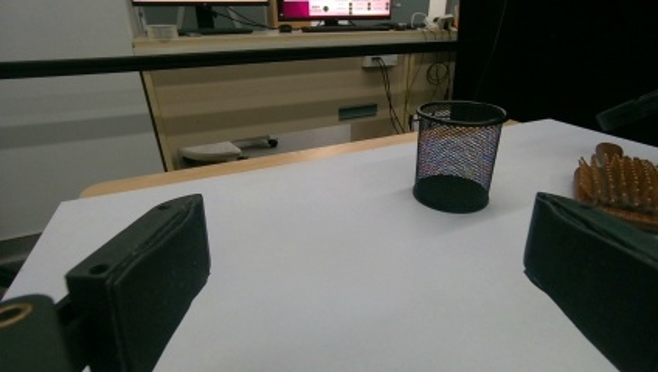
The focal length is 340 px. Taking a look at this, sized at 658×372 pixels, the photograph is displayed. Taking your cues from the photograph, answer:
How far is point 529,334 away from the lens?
0.22m

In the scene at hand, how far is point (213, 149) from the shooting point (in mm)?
1983

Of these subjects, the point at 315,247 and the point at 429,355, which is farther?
the point at 315,247

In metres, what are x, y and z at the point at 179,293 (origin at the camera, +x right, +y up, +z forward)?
(-0.034, -0.024, 0.076)

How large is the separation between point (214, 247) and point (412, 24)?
1.79 meters

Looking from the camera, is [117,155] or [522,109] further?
[522,109]

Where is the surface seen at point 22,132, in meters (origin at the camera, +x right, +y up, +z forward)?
(-1.047, 0.182, 1.138)

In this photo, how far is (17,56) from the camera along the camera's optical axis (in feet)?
3.55

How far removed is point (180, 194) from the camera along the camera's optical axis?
1.306ft

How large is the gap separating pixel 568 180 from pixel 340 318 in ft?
1.19

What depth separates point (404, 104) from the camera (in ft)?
5.72

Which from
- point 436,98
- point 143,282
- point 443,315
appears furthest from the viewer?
point 436,98

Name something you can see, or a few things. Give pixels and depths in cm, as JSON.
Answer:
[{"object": "cup", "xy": [458, 155], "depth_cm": 32.6}]

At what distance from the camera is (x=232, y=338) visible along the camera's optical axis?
0.708ft

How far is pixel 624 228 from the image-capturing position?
0.07 metres

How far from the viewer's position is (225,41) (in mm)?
1258

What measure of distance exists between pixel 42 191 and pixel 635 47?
2150 millimetres

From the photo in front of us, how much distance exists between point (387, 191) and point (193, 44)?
1.13m
